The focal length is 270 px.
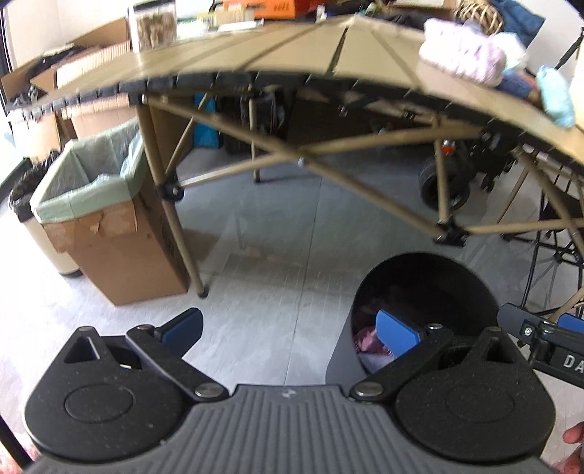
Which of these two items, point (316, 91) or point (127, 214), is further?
point (127, 214)

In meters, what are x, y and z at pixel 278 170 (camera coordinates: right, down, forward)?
(-0.041, -0.249, 0.899)

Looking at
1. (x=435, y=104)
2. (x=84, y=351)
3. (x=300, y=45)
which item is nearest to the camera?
(x=84, y=351)

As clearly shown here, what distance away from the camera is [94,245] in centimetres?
39.6

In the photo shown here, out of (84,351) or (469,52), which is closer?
(84,351)

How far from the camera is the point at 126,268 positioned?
47.3 centimetres

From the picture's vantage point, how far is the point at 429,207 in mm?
788

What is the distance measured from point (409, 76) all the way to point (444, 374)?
190 millimetres

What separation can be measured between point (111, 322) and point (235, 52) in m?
0.618

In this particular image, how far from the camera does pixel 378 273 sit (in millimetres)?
329

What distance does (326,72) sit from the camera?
0.142 meters

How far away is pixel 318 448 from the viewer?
0.137 ft

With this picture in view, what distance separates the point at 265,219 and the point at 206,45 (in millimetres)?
529

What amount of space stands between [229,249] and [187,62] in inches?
20.82

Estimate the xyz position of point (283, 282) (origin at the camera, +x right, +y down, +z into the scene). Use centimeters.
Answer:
(-1.5, 8.8, 62.0)

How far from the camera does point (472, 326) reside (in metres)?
0.320

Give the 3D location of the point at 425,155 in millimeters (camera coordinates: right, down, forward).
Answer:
(568, -374, 1007)

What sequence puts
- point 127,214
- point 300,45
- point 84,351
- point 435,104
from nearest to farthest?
point 84,351, point 435,104, point 300,45, point 127,214

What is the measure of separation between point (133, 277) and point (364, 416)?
0.564 metres

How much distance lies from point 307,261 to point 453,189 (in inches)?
19.29

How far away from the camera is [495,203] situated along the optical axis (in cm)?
83.6

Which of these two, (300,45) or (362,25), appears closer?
(300,45)

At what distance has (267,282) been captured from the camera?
2.040ft
